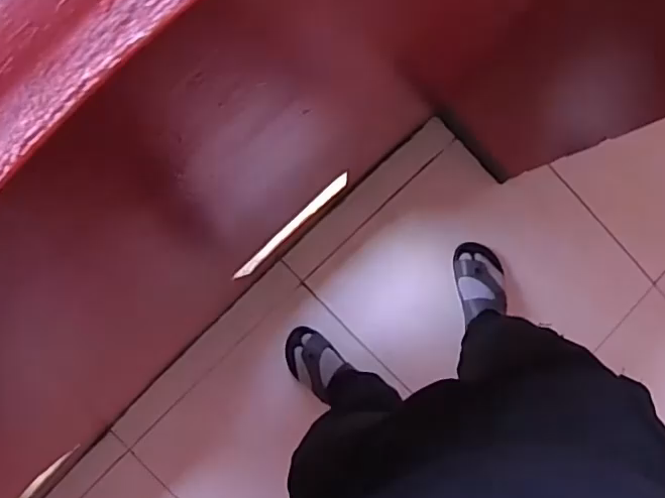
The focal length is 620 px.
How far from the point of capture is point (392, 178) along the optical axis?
4.442 ft

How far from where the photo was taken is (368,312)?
52.82 inches

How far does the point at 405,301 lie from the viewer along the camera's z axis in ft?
4.41

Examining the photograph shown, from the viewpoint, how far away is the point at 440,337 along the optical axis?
4.357ft

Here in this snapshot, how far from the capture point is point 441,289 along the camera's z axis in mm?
1347

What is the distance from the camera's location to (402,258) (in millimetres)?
1367

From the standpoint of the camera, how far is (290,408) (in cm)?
136.6

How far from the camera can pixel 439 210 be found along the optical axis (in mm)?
1366
